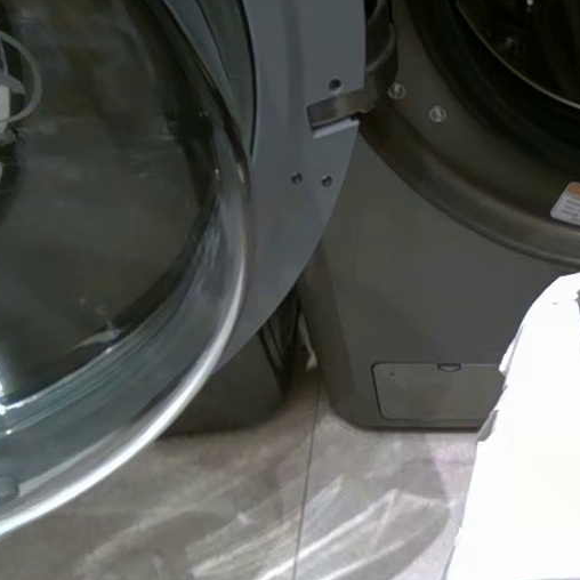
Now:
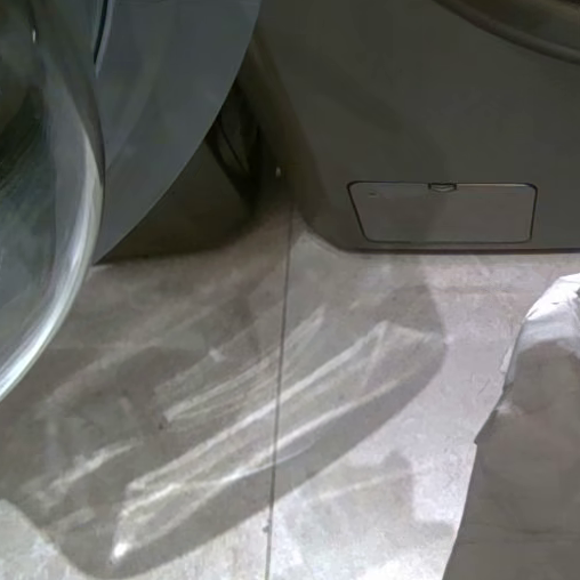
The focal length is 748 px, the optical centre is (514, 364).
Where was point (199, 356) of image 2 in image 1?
[228, 520]
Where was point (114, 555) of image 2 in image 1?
out of view
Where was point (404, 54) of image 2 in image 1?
[425, 257]
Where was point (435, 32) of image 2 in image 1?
[449, 241]
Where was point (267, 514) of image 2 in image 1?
out of view
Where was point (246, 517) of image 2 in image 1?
out of view
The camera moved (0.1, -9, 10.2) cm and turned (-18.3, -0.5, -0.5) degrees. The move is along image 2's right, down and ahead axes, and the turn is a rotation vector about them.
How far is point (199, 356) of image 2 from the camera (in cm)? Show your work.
Match in image 1: (228, 520)
Lens distortion: small
With the camera's turn undone = (228, 520) rotated by (18.3, 0.5, 0.5) degrees = (239, 276)
Parallax in y = 276 − 356 = -80 px
Pixels from centre = 276 − 364 = -88 px
Depth = (focal length × move down − pixels from centre × move ahead) / parallax = (748 × (-9) − (-88) × 10.2) / (-80) = (-6732 − (-897.6)) / (-80) = -5834.4 / (-80) = 72.9 cm
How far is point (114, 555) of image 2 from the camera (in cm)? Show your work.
Match in image 1: out of view, so can't triangulate
Estimated depth ≈ 67.0 cm
